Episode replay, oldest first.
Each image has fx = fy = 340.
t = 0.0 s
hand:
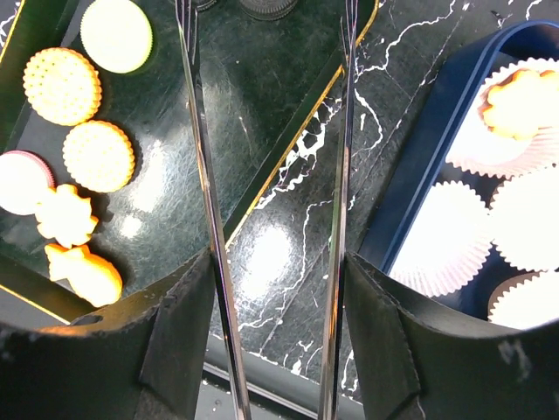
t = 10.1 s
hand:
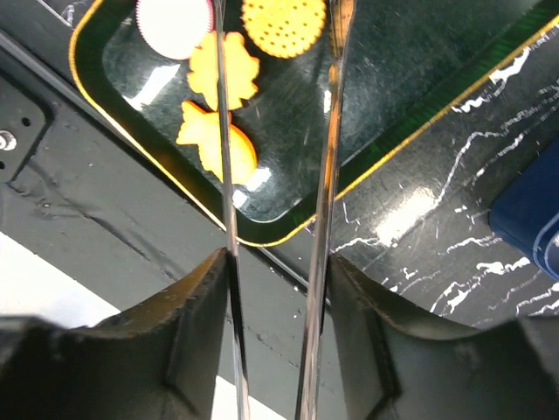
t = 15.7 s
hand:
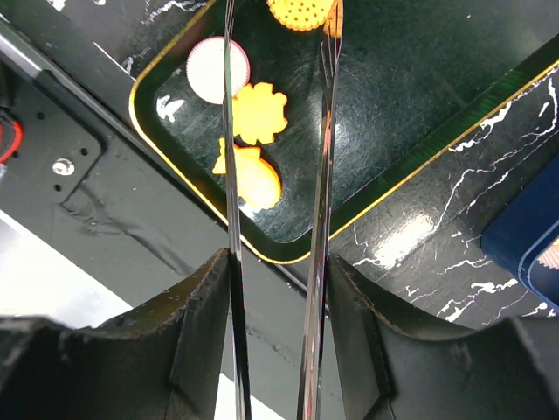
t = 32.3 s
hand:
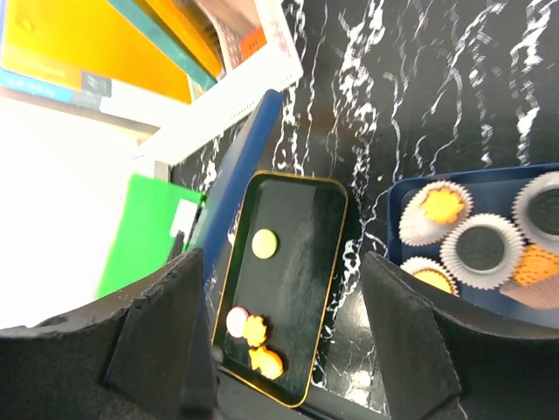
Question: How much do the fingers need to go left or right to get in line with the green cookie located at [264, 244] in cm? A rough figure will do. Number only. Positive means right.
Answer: -3

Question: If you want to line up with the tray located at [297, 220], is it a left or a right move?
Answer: right

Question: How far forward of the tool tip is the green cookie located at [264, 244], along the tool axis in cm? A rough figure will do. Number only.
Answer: 22

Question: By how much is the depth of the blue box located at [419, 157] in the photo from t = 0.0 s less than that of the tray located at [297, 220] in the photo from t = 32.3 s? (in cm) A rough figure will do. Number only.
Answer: 31

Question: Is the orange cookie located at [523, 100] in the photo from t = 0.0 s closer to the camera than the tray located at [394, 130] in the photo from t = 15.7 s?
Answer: Yes.

